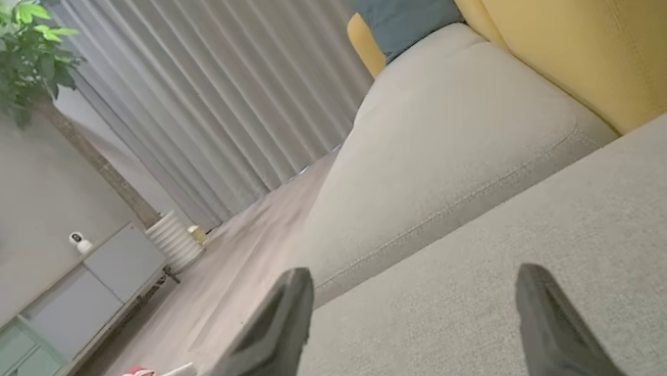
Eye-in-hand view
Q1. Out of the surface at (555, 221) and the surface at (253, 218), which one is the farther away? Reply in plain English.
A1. The surface at (253, 218) is further away.

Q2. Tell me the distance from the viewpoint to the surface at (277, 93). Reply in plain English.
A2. 13.4 feet.

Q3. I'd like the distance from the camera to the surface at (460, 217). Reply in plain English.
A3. The surface at (460, 217) sits about 2.1 feet away.

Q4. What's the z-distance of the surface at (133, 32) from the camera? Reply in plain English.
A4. It's about 13.5 feet away.

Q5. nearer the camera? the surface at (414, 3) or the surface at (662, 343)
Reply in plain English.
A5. The surface at (662, 343) sits closer.

